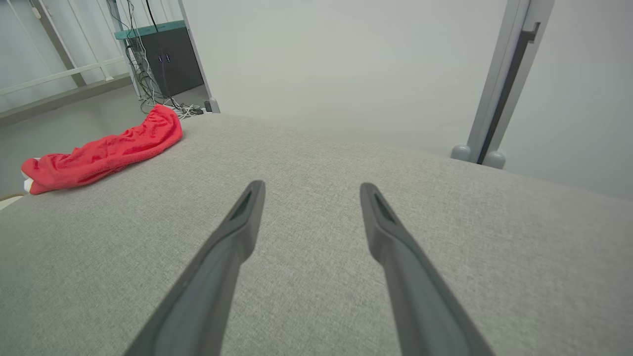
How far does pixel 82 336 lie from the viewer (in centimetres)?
17.5

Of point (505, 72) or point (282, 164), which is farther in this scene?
point (505, 72)

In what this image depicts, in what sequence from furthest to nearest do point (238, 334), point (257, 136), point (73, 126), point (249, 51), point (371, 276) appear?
point (73, 126), point (249, 51), point (257, 136), point (371, 276), point (238, 334)

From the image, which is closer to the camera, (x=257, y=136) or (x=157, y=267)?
(x=157, y=267)

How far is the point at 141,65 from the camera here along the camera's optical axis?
5.824ft

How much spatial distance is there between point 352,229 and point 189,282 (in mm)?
179

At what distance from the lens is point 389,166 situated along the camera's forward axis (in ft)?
1.036

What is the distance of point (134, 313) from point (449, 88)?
2.064 ft

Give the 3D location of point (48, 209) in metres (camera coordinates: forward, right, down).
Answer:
(0.307, -0.358, 0.047)

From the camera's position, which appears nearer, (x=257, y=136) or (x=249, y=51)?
(x=257, y=136)

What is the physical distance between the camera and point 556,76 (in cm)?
41.2

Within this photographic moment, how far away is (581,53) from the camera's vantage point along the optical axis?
1.234 feet

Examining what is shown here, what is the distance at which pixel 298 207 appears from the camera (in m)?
0.258

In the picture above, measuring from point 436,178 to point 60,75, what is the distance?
2.599m

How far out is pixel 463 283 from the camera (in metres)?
0.176

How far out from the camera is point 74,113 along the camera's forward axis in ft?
5.798

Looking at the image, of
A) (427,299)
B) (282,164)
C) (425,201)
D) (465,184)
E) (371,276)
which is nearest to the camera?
(427,299)

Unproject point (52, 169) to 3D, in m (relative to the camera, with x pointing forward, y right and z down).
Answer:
(0.329, -0.376, -0.008)

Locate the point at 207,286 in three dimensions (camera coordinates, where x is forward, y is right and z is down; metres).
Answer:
(0.062, -0.028, 0.029)

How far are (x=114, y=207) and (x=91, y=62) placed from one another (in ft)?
7.962

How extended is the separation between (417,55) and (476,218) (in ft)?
1.413

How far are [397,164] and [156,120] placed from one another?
0.426m

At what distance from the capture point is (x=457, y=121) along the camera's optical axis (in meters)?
0.552
